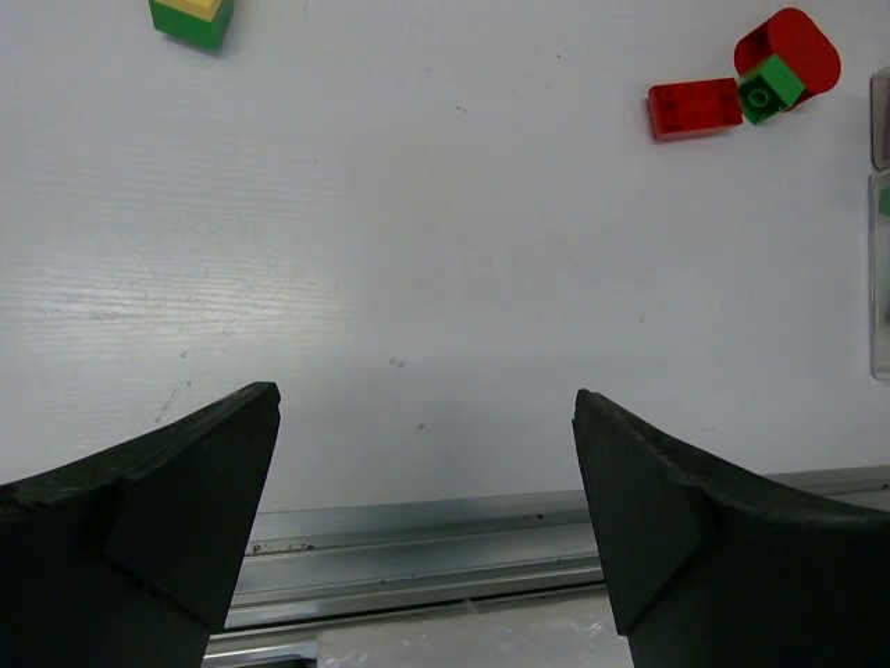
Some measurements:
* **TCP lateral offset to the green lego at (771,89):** right by 0.218 m
